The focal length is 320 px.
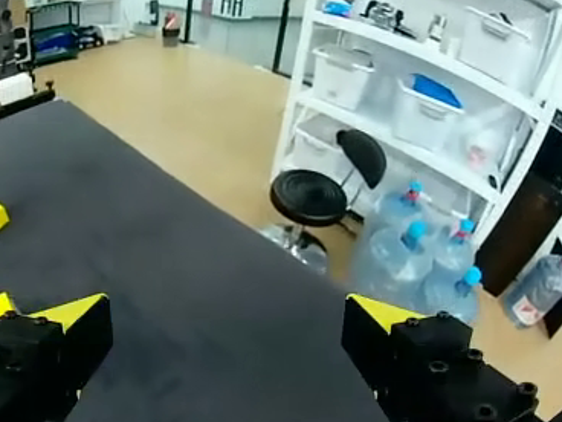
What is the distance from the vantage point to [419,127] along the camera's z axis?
1.231m

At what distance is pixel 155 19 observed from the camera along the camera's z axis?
3.821 m

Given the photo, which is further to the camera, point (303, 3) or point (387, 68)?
point (303, 3)

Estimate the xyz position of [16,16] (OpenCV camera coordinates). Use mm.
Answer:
(-2626, -1959, 1972)

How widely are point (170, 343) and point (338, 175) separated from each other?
1341mm

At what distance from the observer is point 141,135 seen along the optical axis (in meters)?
1.991

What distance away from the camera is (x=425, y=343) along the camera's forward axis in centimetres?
7.4

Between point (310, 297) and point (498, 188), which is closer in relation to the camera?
point (310, 297)

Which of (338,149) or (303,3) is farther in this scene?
(303,3)

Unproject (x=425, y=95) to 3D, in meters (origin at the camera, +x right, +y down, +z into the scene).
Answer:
(0.590, -0.443, 1.142)

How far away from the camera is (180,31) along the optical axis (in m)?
3.720

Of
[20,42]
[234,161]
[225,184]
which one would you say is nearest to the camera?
[225,184]

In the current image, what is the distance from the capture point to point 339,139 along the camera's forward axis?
1.331 meters

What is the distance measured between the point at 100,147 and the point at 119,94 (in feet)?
7.471

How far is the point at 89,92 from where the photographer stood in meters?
2.361

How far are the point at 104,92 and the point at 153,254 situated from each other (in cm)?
262.6

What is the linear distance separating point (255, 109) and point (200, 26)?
1.981 meters

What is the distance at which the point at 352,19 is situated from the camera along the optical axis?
119.6cm

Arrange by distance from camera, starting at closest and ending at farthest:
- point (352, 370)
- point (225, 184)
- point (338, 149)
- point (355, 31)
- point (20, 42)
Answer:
point (352, 370) < point (355, 31) < point (338, 149) < point (225, 184) < point (20, 42)

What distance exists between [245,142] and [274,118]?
50.6 centimetres

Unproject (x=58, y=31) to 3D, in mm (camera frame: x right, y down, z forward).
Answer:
(-2711, -2227, 2844)

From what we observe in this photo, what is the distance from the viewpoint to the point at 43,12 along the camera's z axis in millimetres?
2553

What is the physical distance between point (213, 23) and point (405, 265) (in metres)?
3.724
